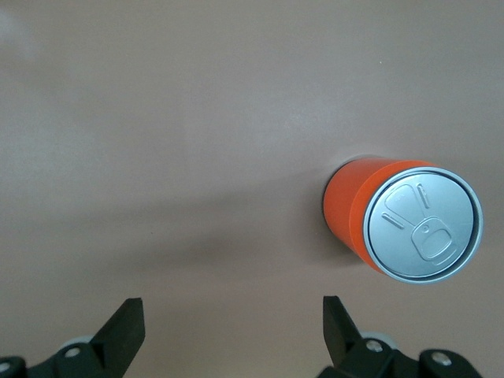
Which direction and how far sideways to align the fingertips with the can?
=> 8.9 inches right.
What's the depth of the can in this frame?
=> 16.5 inches.
